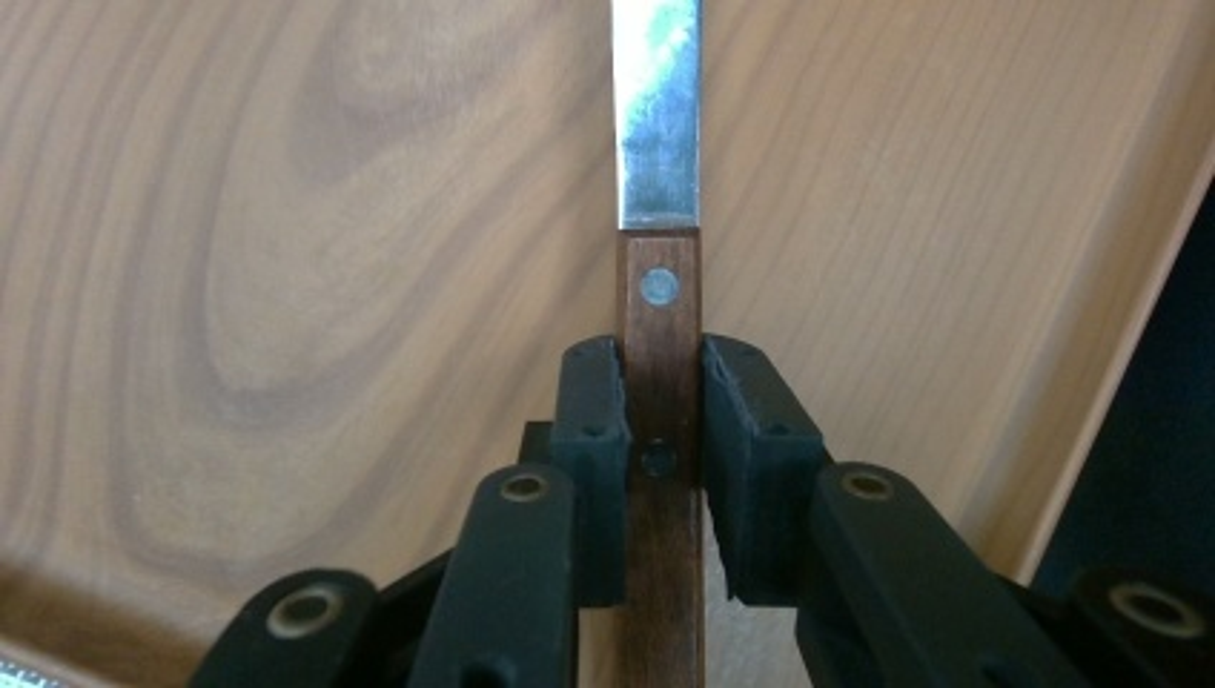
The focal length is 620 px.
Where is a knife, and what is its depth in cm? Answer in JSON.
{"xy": [663, 462], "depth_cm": 9.0}
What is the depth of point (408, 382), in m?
0.114
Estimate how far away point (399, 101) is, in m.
0.113
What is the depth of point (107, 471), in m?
0.108
